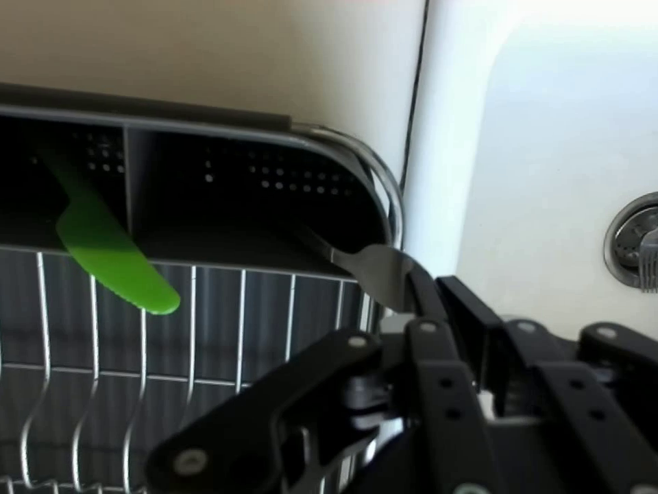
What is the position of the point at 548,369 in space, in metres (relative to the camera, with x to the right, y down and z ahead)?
(0.045, 0.025, 0.100)

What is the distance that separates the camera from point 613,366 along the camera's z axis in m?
0.110

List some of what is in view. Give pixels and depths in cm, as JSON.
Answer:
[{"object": "sink", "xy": [524, 151], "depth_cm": 50.3}, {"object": "fork", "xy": [654, 241], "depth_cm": 53.7}]

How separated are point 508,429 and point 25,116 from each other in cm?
17.9

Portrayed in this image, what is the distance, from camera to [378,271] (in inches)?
7.38

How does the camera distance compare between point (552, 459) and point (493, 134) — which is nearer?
point (552, 459)

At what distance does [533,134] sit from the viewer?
49.9 cm

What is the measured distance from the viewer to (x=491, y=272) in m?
0.539

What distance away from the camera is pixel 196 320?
0.324 metres

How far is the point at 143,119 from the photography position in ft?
0.590

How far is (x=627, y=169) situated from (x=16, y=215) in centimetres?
53.7

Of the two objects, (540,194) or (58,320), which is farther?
(540,194)

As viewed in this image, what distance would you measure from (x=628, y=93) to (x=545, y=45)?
10.2 centimetres

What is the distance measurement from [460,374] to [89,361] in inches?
11.74

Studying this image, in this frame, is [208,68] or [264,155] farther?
[208,68]

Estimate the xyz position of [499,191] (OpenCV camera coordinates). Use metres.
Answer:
(0.177, -0.057, 0.515)

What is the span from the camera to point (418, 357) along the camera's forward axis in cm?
11.1

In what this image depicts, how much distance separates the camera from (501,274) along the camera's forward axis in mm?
541
